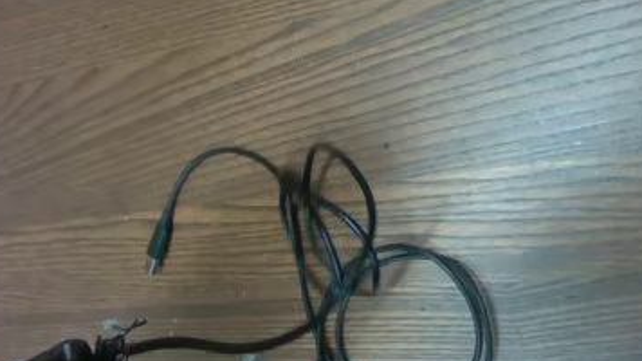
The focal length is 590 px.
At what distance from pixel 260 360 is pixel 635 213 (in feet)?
0.900

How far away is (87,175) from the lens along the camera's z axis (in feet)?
1.632

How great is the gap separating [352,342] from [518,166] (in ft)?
0.535

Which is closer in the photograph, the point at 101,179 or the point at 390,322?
the point at 390,322

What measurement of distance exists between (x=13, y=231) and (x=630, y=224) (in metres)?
0.485

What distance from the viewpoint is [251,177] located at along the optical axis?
1.422 feet

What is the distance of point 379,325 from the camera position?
1.293 feet

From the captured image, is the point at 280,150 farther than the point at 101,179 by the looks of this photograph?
No

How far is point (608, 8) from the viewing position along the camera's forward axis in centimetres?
32.6

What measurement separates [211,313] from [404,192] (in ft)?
0.574

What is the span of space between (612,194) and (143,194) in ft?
1.117

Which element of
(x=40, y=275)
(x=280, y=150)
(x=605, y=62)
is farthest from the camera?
(x=40, y=275)

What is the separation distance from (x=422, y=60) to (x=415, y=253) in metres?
0.127

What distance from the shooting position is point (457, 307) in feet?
1.218

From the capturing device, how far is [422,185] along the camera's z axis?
37.9 cm

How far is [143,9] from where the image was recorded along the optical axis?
1.544 ft

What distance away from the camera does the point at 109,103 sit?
48.6cm

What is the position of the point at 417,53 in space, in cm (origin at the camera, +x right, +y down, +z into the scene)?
(6.4, -8.4, 37.8)

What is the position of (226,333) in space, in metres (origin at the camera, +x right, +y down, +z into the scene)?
(-0.067, 0.111, 0.446)

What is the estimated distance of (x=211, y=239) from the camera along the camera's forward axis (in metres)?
0.449

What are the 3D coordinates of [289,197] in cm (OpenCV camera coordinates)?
(-2.0, 1.2, 42.0)

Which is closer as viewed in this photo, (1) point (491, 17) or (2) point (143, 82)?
(1) point (491, 17)

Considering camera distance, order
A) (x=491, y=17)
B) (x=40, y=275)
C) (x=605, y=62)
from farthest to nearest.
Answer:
(x=40, y=275), (x=491, y=17), (x=605, y=62)
